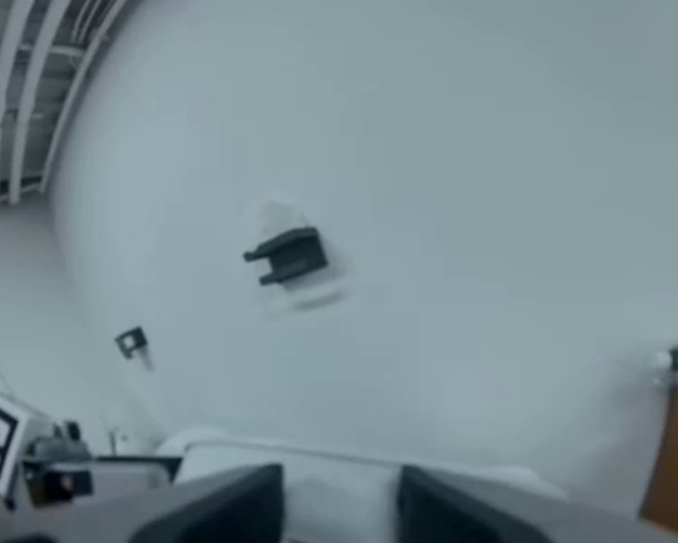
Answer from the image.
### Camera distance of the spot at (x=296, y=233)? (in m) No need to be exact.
0.60 m.

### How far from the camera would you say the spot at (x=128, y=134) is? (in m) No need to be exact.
0.99 m.

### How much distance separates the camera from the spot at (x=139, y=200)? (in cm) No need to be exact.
100 cm.

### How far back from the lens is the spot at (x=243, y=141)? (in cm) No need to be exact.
72 cm.

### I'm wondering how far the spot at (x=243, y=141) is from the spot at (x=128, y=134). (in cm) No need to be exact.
72 cm.

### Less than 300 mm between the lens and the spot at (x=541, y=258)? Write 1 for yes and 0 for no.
0

